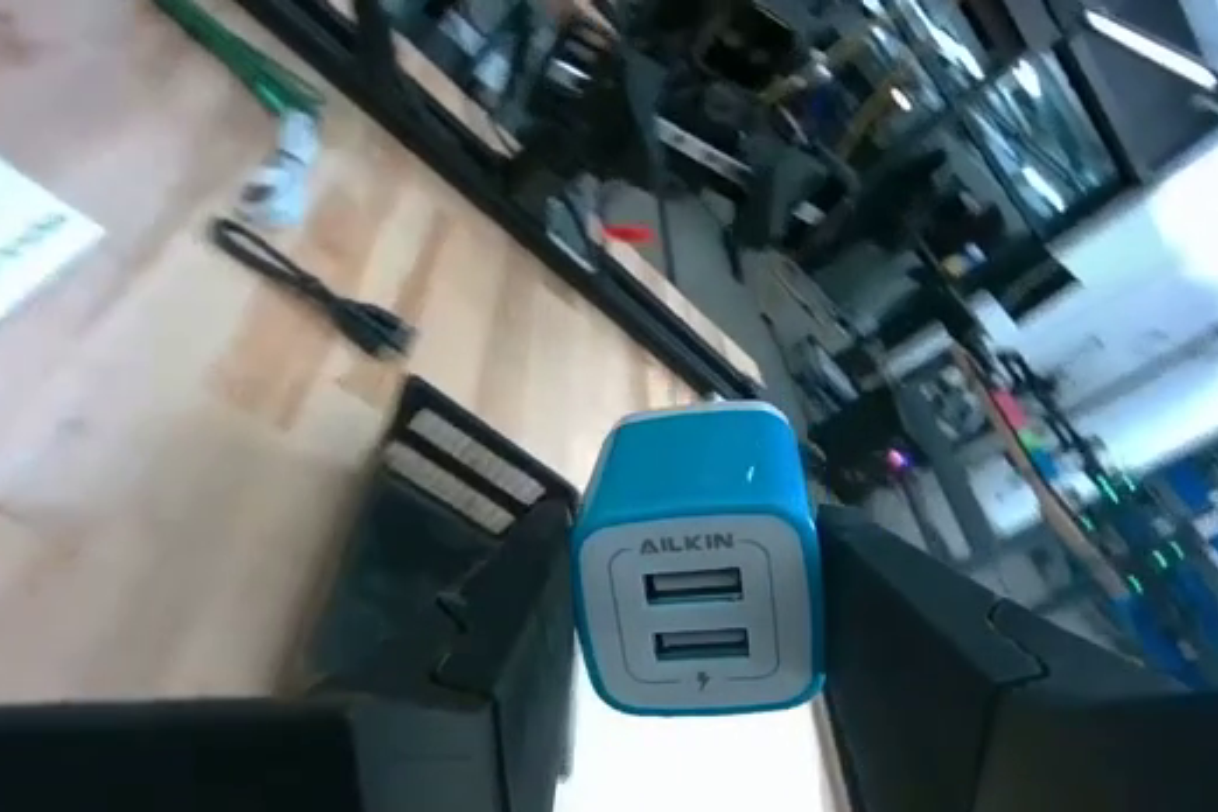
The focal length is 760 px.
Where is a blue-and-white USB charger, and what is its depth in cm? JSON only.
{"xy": [694, 537], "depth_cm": 9.3}
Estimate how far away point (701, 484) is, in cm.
9.7
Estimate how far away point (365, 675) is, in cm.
6.1
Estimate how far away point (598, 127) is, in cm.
38.0
